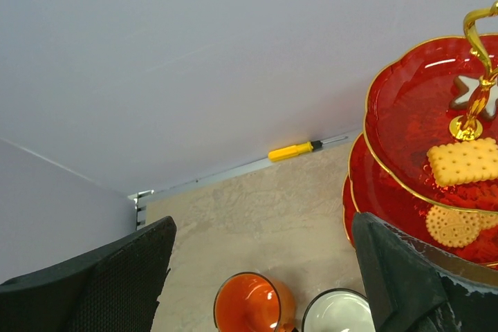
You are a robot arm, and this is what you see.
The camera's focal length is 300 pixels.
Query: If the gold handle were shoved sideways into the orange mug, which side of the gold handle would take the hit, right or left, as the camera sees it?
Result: Left
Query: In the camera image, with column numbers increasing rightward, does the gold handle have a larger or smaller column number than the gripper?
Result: Larger
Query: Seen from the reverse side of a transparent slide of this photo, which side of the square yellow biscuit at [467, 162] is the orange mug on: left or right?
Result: Right
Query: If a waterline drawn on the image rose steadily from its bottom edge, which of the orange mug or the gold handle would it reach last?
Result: The gold handle
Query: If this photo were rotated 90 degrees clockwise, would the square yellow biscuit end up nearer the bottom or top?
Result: Bottom
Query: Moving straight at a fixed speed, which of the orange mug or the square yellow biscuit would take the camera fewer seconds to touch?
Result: The square yellow biscuit
